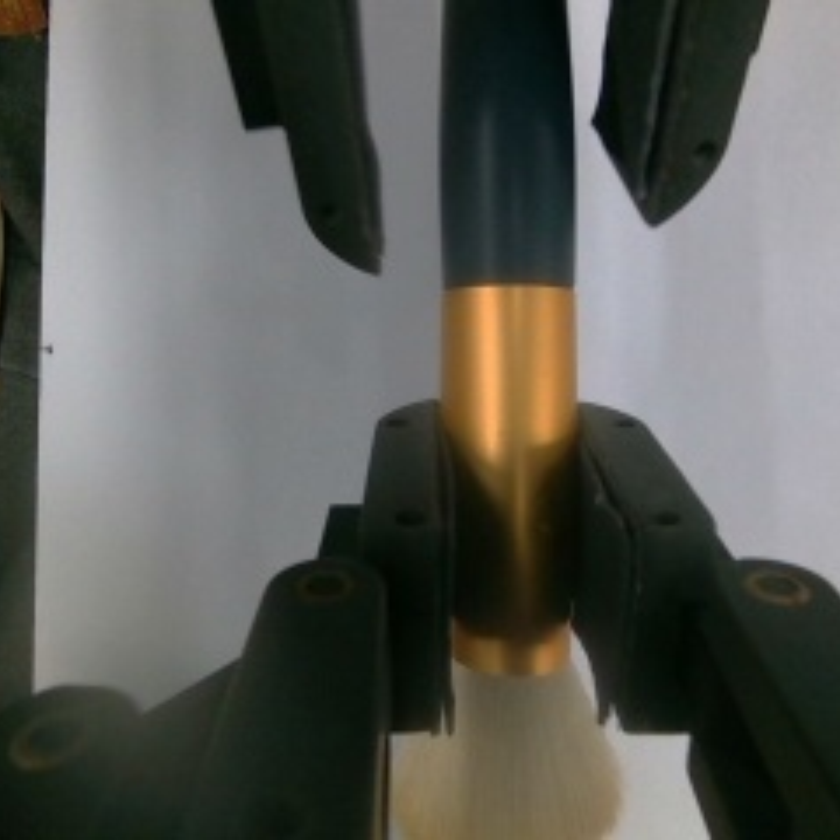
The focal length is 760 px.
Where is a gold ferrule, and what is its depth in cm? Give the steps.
Position in the image: (505, 323)
Edge pixels: (509, 285), (509, 673)
Apparent size = 673 - 285 = 388 px
True size ~ 3.9 cm
Distance = focal length * true size / apparent size = 760 * 3.9 / 388 = 7.6 cm
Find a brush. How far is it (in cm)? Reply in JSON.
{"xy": [512, 778], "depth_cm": 7.5}
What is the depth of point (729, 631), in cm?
6.3
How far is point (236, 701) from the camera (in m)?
0.053
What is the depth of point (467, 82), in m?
0.075
